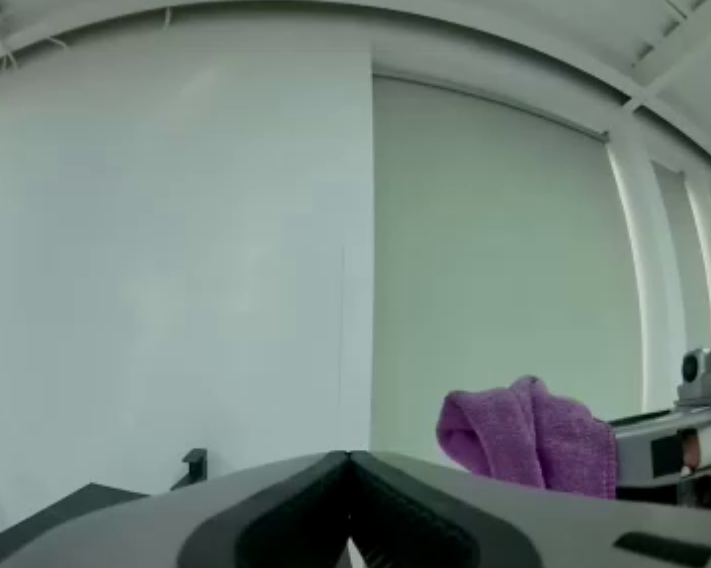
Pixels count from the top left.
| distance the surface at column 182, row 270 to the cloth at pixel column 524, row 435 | 99 cm |
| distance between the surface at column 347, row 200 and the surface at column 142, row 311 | 77 cm |
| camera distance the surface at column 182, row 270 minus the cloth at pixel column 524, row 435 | 74 cm |
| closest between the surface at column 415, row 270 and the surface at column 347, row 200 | The surface at column 347, row 200 |
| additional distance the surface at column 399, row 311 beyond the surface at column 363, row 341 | 21 cm |
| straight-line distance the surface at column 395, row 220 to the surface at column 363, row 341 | 55 cm |
